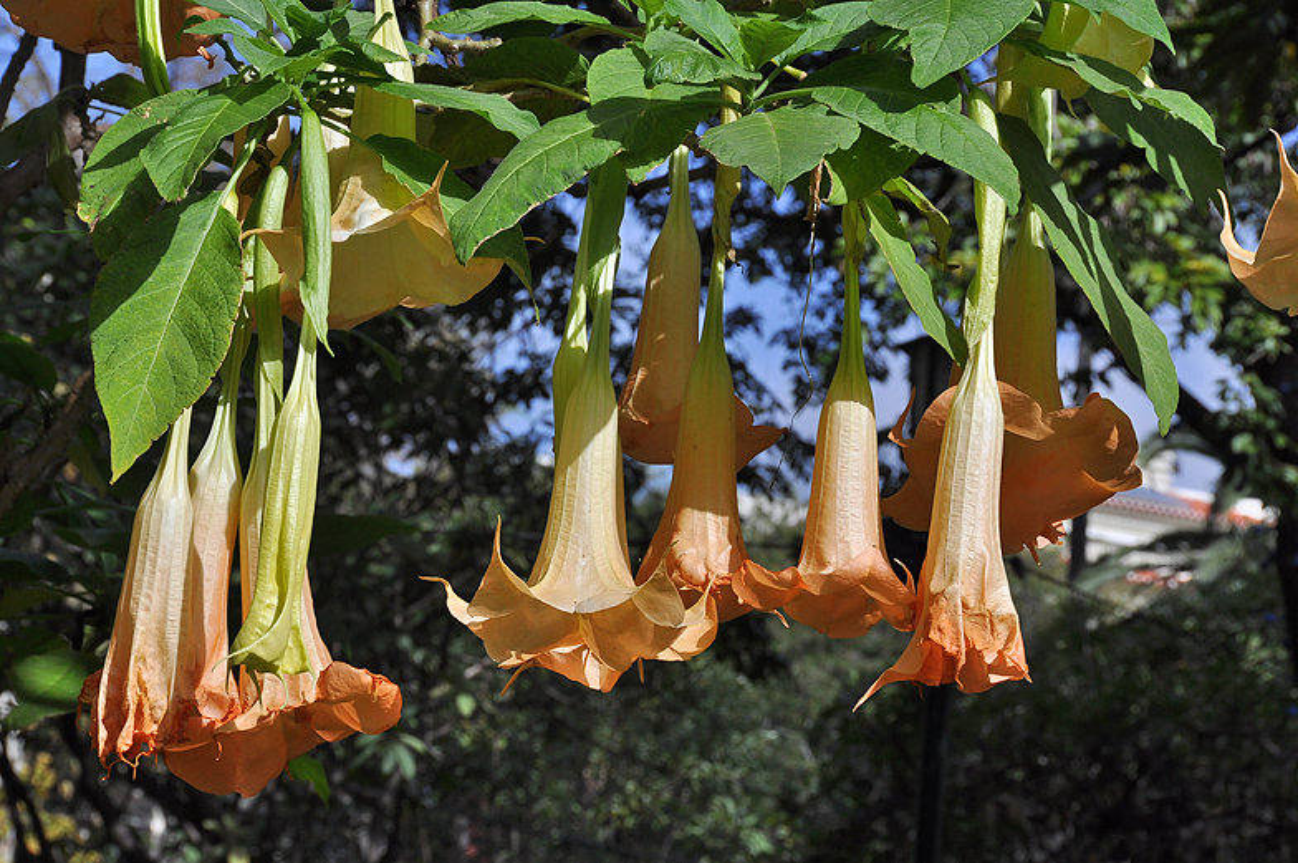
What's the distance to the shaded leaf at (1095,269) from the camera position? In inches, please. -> 28.7 inches
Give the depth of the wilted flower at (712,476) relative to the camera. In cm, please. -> 73.0 centimeters
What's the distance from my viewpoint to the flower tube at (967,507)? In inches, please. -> 26.8 inches
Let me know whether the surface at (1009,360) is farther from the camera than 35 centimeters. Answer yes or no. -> yes
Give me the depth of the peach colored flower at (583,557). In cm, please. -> 68.5 centimeters
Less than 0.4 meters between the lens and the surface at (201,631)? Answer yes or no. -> no
